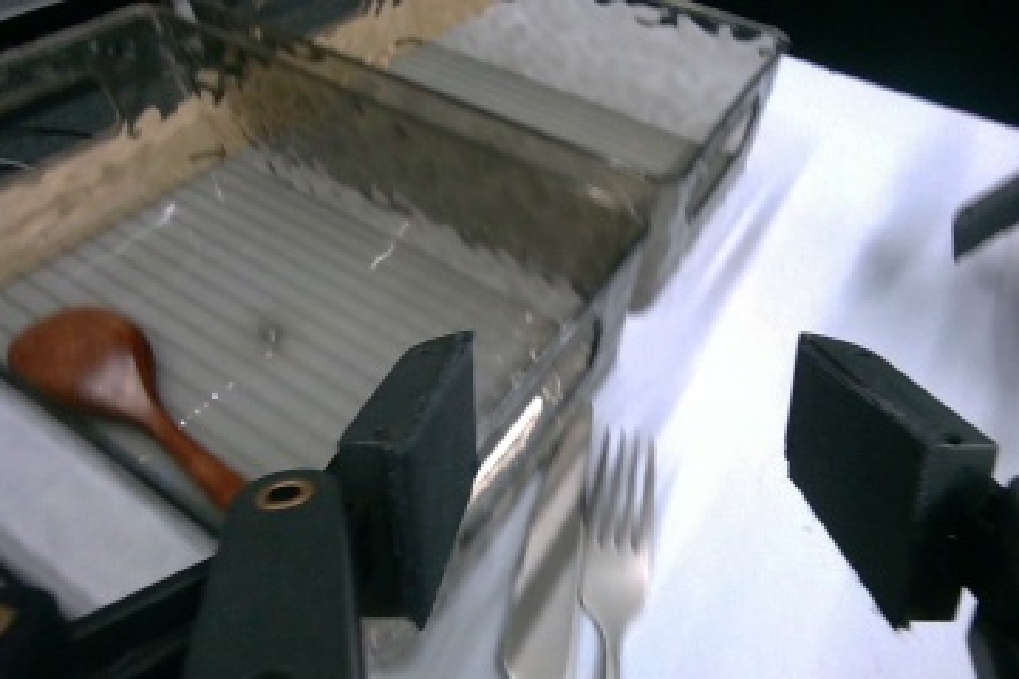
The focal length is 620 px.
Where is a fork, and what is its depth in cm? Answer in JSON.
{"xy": [618, 499], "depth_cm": 22.6}
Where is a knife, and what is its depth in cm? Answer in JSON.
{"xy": [542, 629], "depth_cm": 19.3}
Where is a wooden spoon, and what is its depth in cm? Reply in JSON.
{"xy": [83, 357], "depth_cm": 22.9}
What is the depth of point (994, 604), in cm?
6.7
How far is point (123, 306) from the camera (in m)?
0.262
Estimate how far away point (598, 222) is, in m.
0.226
